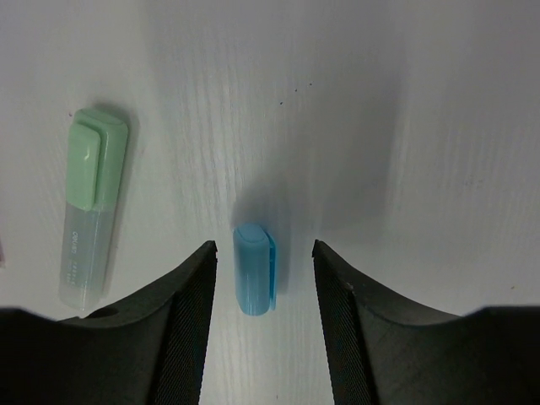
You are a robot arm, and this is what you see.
Query: A gripper sweeps horizontally across the image from the left edge to the right edge. Which does it pass first, the small pale green cap at 98,135 or the light blue pen cap at 256,257?
[a] the light blue pen cap [b] the small pale green cap
Result: b
Query: Rotating the picture 90 degrees counterclockwise, which would sit farther left, the small pale green cap at 98,135 or the light blue pen cap at 256,257?
[a] the light blue pen cap [b] the small pale green cap
Result: b
Query: Suppose the image is a map with north at the bottom. Is the light blue pen cap at 256,257 north of the small pale green cap at 98,135?
[a] yes [b] no
Result: a
Query: If you reflected this image in a mirror held along its side edge, would the reflection show the light blue pen cap at 256,257 to the right or left of the small pale green cap at 98,135?
[a] left [b] right
Result: a
